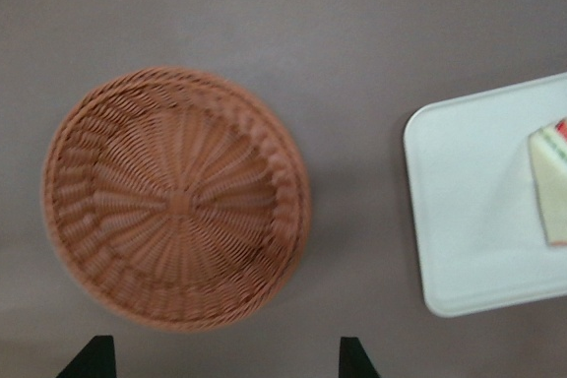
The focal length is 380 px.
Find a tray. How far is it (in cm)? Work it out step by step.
Pixel: (486, 256)
Endpoints: (485, 92), (512, 304)
Span in pixels = sqrt((512 - 485)**2 + (304 - 92)**2) = 214 px
Real span ~ 26.9 cm
Depth = focal length * real span / span in pixels = 380 * 26.9 / 214 = 47.8 cm
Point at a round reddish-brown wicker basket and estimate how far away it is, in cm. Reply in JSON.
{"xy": [175, 194], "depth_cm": 44.8}
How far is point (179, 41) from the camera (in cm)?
41.8
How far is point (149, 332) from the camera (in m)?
0.52
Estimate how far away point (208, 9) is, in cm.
40.9
